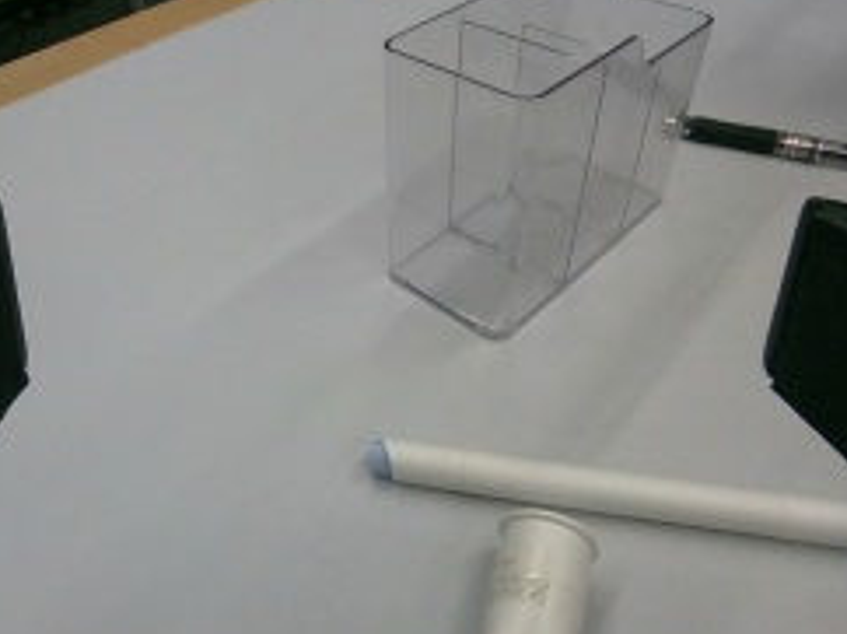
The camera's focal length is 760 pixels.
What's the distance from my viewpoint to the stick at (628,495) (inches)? 8.9 in
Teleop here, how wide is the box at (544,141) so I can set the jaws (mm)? 148 mm
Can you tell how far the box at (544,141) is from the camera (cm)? 23.6 cm
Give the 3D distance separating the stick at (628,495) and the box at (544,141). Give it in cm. 11.0 cm
